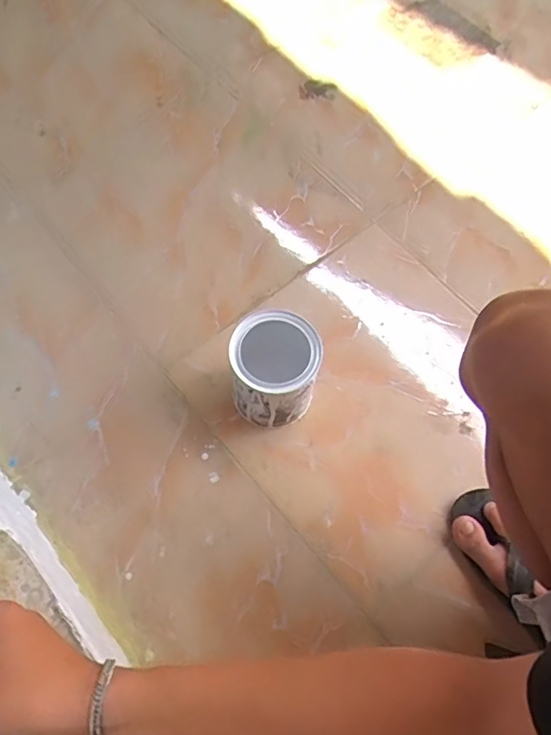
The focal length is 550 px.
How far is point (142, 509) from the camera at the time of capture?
673 mm

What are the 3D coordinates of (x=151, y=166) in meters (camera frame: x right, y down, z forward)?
(-0.200, -0.325, 0.886)

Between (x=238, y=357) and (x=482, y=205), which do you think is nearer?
(x=238, y=357)

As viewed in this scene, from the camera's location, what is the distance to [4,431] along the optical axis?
2.331 feet

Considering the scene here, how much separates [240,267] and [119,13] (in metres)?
0.624

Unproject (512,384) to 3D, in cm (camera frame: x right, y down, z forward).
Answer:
(15.6, 1.2, 36.1)

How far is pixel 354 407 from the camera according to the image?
0.738 m

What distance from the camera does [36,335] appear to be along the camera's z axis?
75.7 centimetres

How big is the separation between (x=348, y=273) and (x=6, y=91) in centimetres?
67.7

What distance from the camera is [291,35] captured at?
1155mm

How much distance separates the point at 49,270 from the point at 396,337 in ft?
1.695

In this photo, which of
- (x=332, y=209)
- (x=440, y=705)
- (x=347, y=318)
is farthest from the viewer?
(x=332, y=209)

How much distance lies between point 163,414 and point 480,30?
921 mm

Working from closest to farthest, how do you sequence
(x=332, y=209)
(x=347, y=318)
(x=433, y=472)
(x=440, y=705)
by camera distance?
(x=440, y=705) → (x=433, y=472) → (x=347, y=318) → (x=332, y=209)

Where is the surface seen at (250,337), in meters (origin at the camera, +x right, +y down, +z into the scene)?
(-0.029, -0.035, 0.631)

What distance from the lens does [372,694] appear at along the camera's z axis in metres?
0.329

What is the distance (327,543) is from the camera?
663mm

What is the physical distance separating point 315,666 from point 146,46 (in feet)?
3.494

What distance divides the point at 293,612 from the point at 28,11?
1.131 metres

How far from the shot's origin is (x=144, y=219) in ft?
2.762

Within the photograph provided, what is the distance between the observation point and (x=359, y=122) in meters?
0.923

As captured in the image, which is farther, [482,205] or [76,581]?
[482,205]

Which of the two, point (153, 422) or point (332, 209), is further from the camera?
point (332, 209)
